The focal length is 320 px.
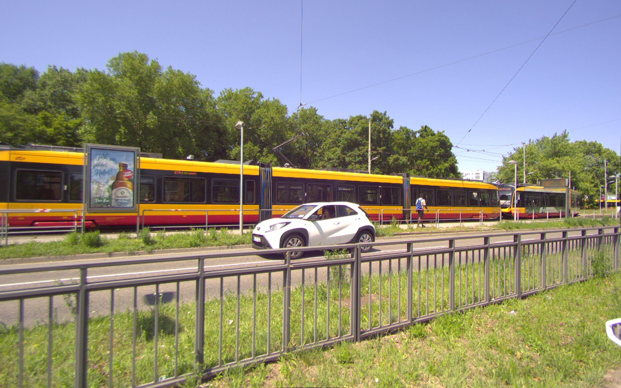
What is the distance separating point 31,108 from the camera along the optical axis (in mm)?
47802

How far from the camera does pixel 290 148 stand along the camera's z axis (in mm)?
63413

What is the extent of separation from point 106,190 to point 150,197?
7862mm

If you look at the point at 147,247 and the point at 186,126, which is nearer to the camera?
the point at 147,247

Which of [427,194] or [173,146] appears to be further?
[173,146]

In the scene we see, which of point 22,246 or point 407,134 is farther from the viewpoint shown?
point 407,134

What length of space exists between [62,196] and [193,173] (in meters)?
5.36

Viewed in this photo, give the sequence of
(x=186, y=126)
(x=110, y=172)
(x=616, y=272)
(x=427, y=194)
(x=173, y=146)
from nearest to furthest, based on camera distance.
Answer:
1. (x=616, y=272)
2. (x=110, y=172)
3. (x=427, y=194)
4. (x=173, y=146)
5. (x=186, y=126)

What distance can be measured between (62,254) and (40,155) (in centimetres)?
736

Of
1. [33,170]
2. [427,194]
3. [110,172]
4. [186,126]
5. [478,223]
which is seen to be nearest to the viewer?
[110,172]

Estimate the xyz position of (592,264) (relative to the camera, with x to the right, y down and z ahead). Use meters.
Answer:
(5.05, 1.19, 5.76)

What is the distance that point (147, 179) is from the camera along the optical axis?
15.1 m

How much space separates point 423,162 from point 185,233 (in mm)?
50855

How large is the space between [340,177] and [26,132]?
145ft

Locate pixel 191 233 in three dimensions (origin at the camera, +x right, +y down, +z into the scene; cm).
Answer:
(-391, 116, 1030)

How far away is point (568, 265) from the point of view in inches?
225

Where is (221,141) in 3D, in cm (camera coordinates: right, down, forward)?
(-1772, -1019, 6144)

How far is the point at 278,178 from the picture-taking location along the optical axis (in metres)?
18.6

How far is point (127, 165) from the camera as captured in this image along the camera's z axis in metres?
9.83

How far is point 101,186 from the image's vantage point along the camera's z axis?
9483 mm

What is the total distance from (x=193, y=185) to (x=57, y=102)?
43.4m

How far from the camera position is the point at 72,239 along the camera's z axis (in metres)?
8.87

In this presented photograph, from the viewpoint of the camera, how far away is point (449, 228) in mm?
16361
